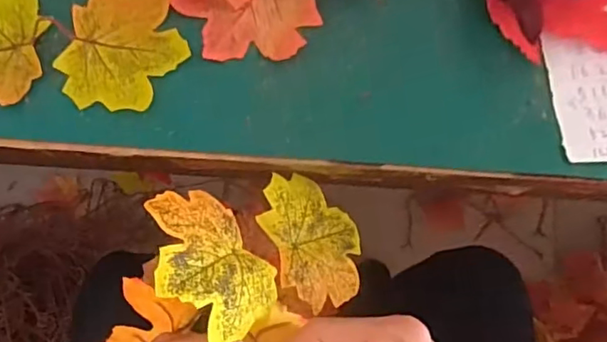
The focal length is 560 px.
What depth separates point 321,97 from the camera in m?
0.381

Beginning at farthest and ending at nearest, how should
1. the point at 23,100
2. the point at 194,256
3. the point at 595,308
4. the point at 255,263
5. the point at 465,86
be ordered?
1. the point at 595,308
2. the point at 465,86
3. the point at 23,100
4. the point at 255,263
5. the point at 194,256

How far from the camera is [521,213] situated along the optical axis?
1.101 meters

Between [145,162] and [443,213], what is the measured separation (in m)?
0.816

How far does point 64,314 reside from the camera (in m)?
0.873

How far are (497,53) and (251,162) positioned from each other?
170mm

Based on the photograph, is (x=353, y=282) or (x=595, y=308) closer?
(x=353, y=282)

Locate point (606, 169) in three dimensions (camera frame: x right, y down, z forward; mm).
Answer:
(174, 2, 377)

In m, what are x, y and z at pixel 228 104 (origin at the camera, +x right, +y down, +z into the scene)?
(-0.051, -0.043, 0.370)

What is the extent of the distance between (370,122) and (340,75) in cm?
3.7

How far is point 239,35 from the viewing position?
0.383 metres

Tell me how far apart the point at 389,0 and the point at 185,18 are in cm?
13.7

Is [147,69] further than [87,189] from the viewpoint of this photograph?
No

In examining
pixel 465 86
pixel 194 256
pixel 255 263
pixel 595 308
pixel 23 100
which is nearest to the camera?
pixel 194 256

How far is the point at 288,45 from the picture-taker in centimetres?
38.3

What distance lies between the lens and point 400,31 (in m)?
0.400

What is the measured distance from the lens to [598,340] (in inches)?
37.92

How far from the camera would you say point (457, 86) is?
1.288 ft

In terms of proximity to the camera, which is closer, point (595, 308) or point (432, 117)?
point (432, 117)

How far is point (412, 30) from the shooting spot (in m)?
0.402

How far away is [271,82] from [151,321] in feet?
0.574

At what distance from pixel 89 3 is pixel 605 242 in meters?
0.957

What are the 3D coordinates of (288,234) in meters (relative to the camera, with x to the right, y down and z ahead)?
(-0.011, 0.041, 0.358)
